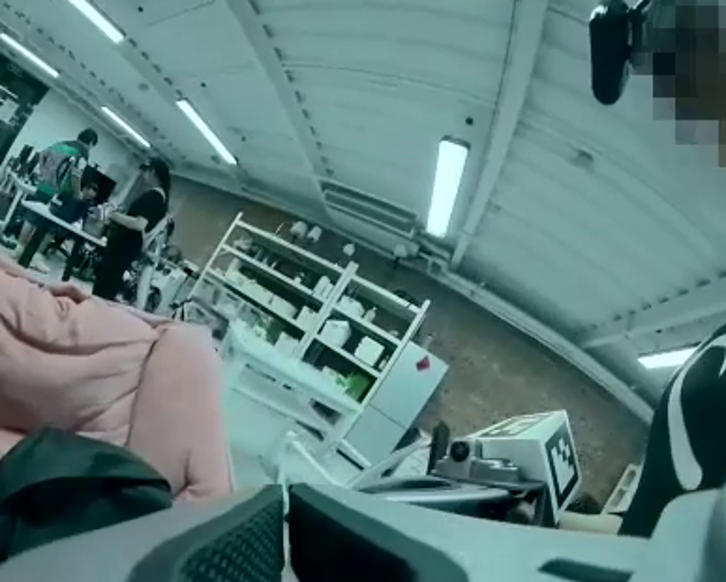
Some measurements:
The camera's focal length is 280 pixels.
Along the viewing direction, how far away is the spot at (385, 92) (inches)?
around 89.8 inches
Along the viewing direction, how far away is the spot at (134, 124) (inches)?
around 149.9 inches
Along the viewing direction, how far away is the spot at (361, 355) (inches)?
around 131.4 inches
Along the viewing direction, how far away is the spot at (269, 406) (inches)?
around 51.2 inches
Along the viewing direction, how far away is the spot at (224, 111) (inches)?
around 131.5 inches
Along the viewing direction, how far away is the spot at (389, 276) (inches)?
around 158.7 inches
